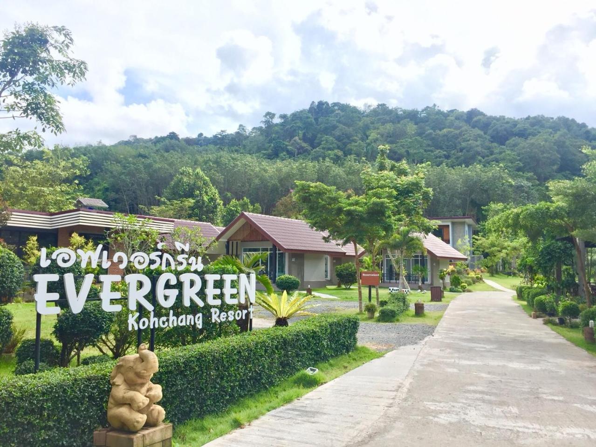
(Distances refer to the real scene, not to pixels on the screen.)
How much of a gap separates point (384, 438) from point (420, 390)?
7.36 feet

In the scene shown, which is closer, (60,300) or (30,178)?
(60,300)

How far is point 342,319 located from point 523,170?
65.1 metres

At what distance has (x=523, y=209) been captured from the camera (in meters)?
15.4

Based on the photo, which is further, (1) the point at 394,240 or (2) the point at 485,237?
(2) the point at 485,237

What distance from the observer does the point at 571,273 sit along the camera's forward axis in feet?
61.8

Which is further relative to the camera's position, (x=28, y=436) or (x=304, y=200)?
(x=304, y=200)

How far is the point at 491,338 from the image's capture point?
12.6 meters

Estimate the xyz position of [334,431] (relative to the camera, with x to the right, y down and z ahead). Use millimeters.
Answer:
(423, 2426, 5355)

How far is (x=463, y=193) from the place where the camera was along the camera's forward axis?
2401 inches

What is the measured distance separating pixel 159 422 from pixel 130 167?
61.1 m

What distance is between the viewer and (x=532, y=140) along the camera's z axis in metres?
67.7

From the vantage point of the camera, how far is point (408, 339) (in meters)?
12.3

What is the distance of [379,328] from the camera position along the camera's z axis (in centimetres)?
1413

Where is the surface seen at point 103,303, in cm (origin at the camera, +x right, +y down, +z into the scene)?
(-236, 97, 558)

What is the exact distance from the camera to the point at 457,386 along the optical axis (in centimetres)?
753

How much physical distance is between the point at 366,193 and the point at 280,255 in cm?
1136

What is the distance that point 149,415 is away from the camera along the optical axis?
4524 millimetres

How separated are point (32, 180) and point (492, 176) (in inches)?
2008

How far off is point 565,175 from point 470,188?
581 inches

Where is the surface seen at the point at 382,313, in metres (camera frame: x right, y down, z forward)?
(2.87, 3.08, 15.65)

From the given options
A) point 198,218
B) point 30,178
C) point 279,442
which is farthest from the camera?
point 198,218

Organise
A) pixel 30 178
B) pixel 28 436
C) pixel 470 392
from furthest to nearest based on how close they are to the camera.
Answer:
pixel 30 178 → pixel 470 392 → pixel 28 436
